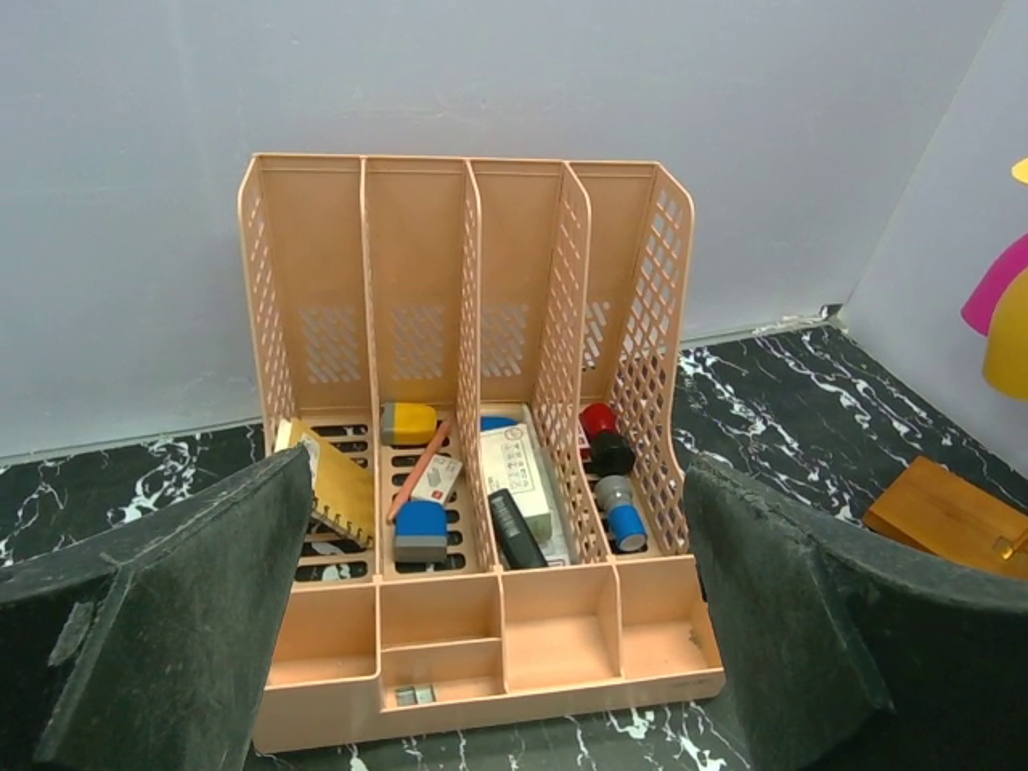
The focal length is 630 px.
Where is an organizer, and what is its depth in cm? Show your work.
Pixel: (476, 288)
Edges: (473, 160), (489, 723)
Apparent size = sqrt((489 - 473)^2 + (723 - 160)^2) = 563 px
Real size ≈ 41.1 cm
Distance from the camera = focal length * real size / apparent size = 630 * 41.1 / 563 = 46.0 cm
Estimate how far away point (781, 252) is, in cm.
80.8
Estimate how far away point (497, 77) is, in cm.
55.3
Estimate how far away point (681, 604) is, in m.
0.478
